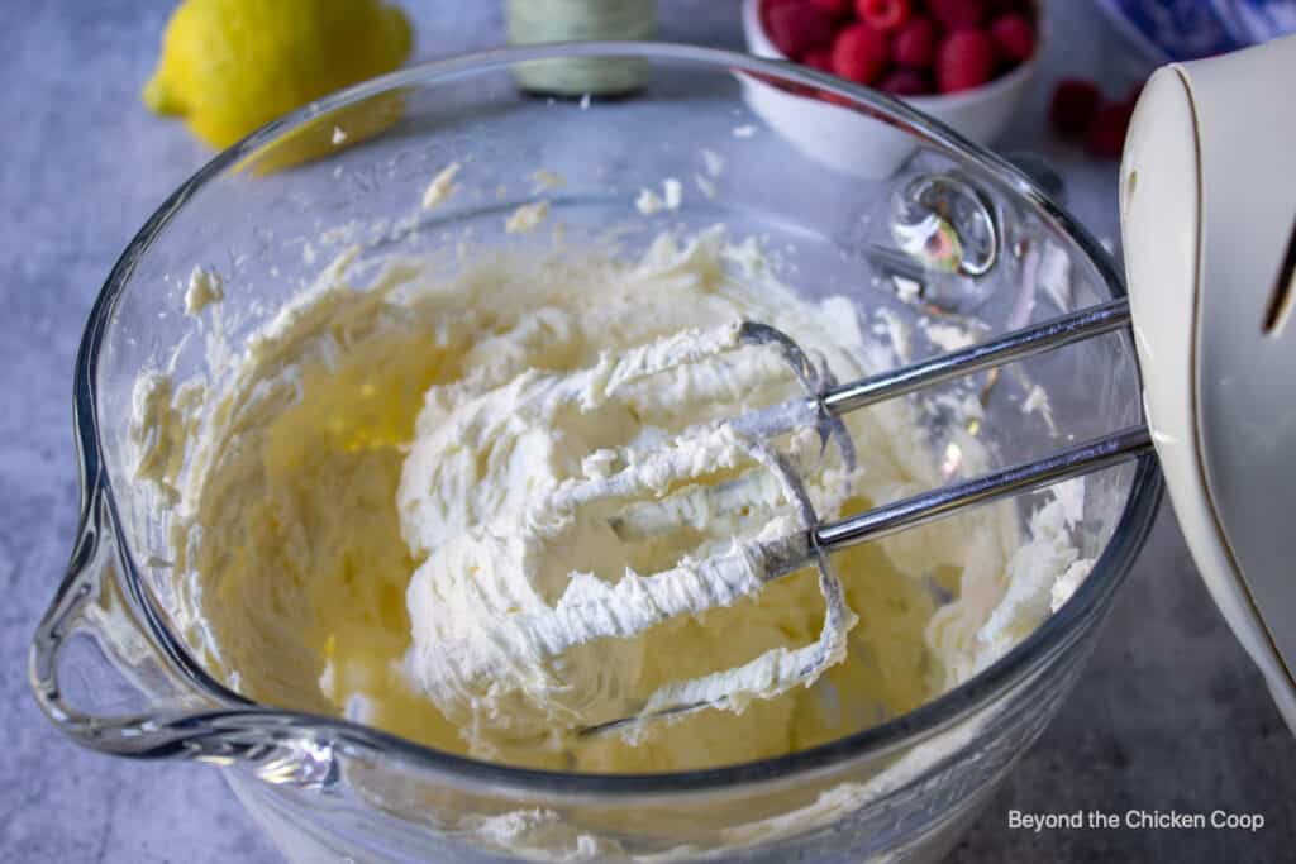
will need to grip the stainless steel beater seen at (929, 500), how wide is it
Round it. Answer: I'd estimate 5 cm.
